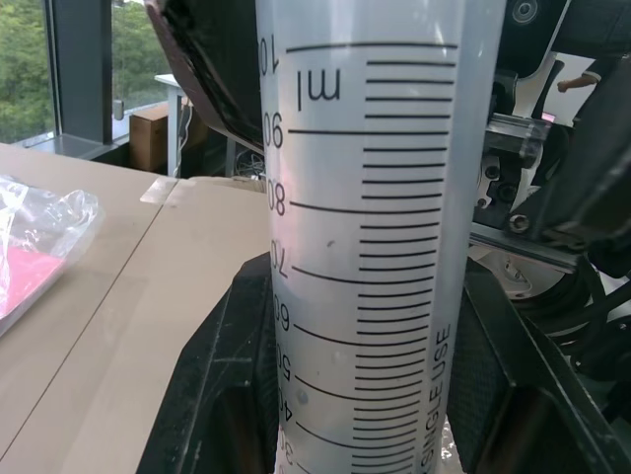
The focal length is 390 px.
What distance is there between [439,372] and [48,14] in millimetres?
1635

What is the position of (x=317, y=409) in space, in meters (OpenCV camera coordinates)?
(0.000, 0.029, 0.065)

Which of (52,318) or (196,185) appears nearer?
(52,318)

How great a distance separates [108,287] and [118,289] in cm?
1.0

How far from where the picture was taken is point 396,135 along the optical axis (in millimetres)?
54

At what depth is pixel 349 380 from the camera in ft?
0.201

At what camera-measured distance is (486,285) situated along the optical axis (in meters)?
0.073

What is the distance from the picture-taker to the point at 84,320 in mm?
346

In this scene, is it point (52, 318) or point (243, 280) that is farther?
point (52, 318)

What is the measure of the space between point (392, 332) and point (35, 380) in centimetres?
33.0

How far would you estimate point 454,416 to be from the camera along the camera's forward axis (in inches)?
2.82

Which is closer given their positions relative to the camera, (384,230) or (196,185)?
(384,230)

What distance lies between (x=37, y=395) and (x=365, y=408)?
311 mm

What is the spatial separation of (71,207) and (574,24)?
0.450 metres

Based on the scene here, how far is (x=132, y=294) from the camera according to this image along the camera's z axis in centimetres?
38.8

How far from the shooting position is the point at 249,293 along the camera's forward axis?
0.071 m

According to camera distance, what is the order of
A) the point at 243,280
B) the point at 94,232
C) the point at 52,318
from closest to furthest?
the point at 243,280 < the point at 52,318 < the point at 94,232

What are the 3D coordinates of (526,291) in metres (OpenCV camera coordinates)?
(0.117, 0.030, 0.214)

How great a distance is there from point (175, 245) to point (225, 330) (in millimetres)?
438

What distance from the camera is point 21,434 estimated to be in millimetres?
252

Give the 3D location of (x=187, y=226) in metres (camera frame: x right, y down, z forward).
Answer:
(-0.169, -0.016, 0.516)

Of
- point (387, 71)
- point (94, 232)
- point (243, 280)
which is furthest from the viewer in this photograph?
point (94, 232)

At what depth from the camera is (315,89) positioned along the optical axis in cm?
5.5
